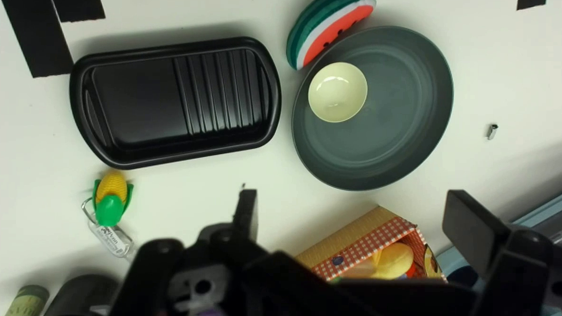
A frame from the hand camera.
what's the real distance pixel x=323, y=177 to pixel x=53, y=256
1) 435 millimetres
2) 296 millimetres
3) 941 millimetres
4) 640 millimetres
1
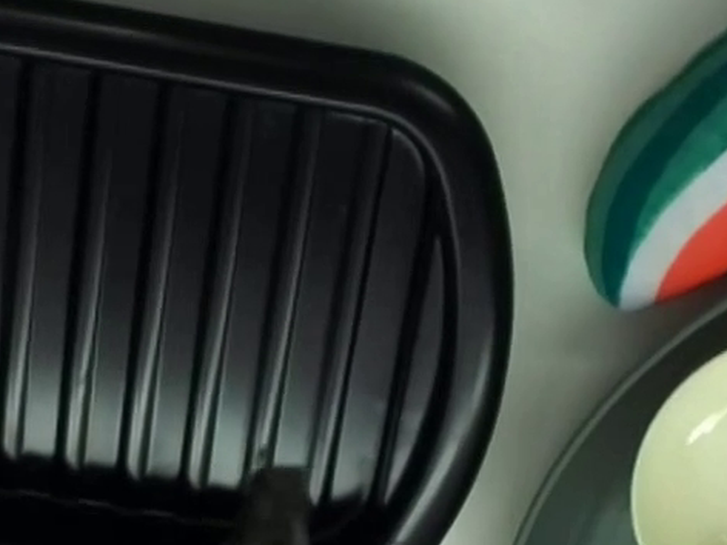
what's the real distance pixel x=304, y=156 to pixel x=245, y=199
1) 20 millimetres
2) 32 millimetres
1
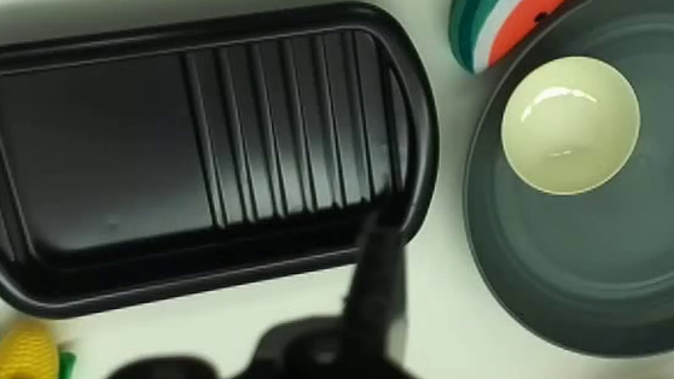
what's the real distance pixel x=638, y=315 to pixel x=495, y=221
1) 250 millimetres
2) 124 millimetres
2
